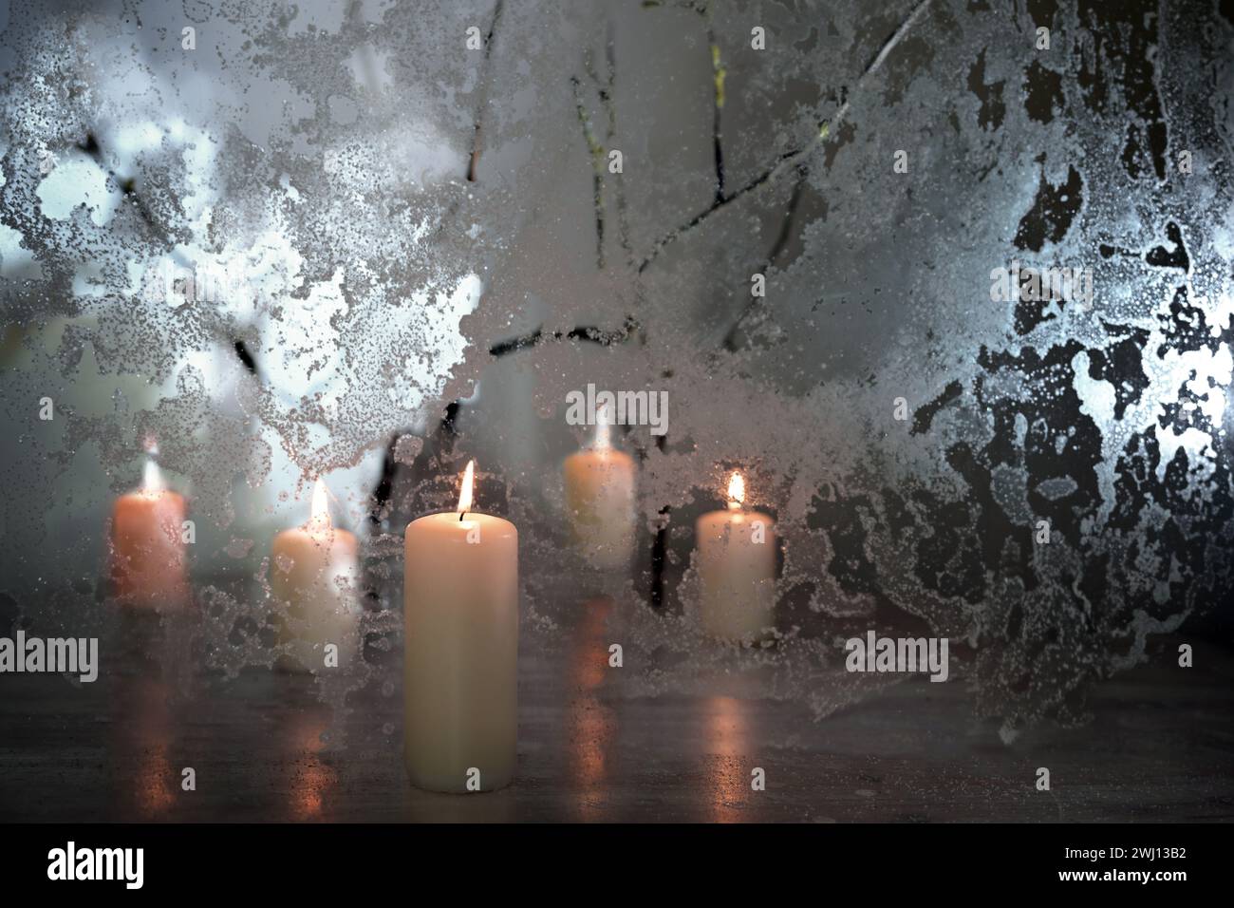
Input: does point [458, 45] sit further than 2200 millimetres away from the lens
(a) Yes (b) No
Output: b
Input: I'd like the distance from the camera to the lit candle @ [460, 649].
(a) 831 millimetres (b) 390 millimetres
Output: a
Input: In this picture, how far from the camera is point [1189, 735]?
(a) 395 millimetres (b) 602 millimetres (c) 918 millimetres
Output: c
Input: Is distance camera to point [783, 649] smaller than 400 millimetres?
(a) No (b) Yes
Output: a
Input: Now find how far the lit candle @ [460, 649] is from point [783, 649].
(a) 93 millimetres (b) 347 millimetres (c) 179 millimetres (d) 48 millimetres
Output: c
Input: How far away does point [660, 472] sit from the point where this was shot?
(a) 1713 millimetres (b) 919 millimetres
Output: b
